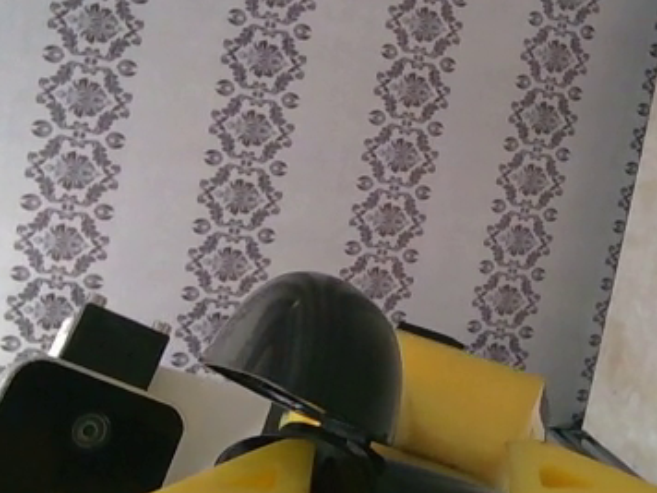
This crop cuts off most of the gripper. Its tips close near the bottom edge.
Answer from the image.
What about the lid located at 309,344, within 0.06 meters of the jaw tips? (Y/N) Y
